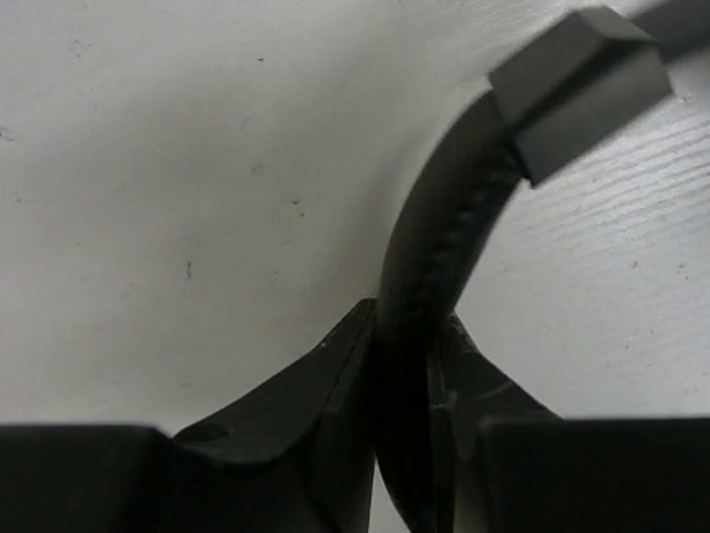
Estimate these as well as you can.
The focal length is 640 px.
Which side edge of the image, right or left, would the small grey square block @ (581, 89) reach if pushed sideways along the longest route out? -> Left
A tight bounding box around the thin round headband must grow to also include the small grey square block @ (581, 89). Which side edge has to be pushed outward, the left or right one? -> Right
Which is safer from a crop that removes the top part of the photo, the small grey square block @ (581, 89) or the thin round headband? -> The thin round headband
